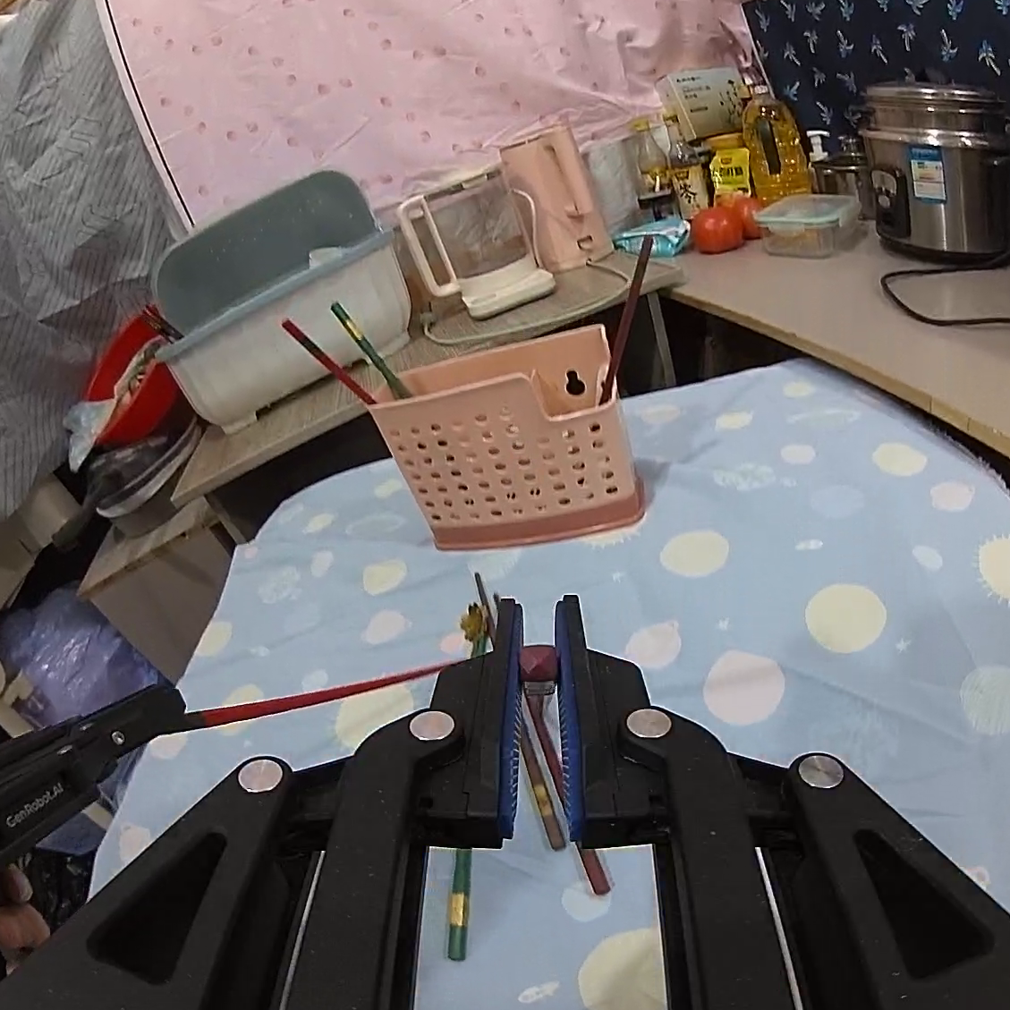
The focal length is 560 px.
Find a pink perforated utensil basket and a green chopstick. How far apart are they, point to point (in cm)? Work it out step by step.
Pink perforated utensil basket: at (504, 446), depth ≈ 40.6 cm
Green chopstick: at (355, 333), depth ≈ 43.8 cm
Difference across the image ≈ 16.3 cm
Depth difference = 43.8 - 40.6 = 3.2 cm
Distance = √(difference across the image² + depth difference²) = √(16.3² + 3.2²) = 16.6 cm
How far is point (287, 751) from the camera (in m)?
0.34
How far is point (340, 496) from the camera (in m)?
0.62
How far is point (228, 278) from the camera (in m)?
0.84
